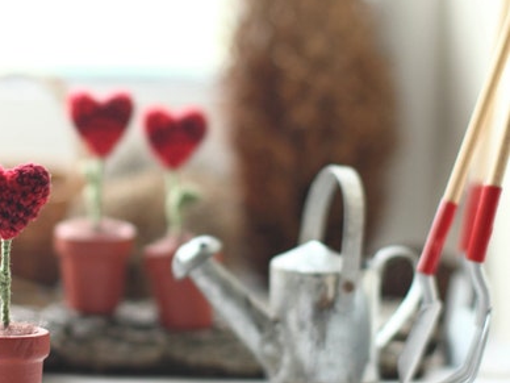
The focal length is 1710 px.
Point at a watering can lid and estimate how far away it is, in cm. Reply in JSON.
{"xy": [309, 259], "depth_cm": 70.4}
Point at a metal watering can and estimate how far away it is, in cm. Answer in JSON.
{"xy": [309, 299], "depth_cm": 69.7}
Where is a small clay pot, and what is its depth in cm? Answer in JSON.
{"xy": [8, 374], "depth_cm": 64.2}
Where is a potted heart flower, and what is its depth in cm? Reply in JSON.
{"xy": [5, 337], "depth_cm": 64.0}
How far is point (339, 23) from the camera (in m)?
0.921
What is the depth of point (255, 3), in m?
0.932
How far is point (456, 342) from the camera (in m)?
0.768
